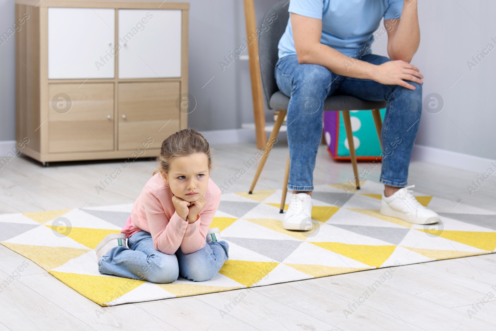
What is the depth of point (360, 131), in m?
7.041
